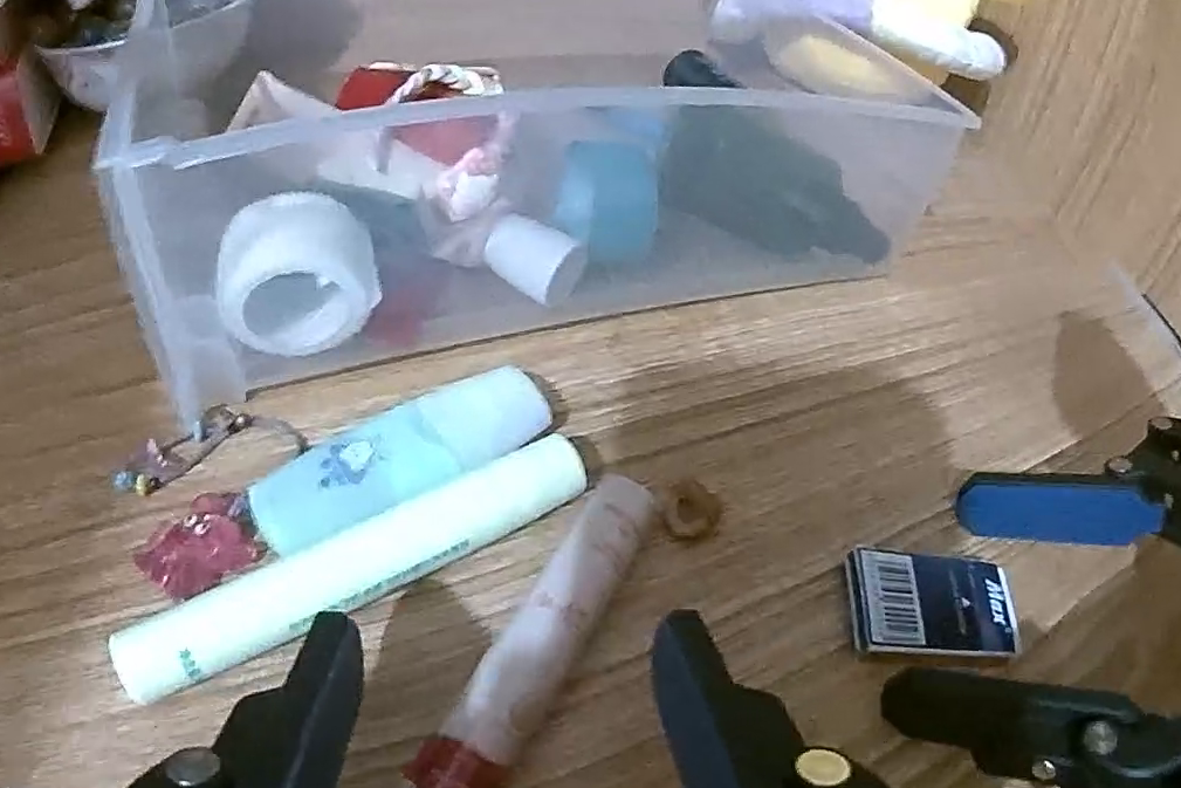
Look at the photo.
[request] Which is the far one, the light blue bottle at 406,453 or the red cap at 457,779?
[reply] light blue bottle
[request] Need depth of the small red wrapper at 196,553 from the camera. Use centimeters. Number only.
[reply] 14.7
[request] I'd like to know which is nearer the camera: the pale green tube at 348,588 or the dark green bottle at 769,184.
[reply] pale green tube
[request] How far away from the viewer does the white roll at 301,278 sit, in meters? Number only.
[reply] 0.155
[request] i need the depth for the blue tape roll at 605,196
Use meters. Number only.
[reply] 0.169
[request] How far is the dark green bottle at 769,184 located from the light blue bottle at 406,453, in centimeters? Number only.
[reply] 12.6
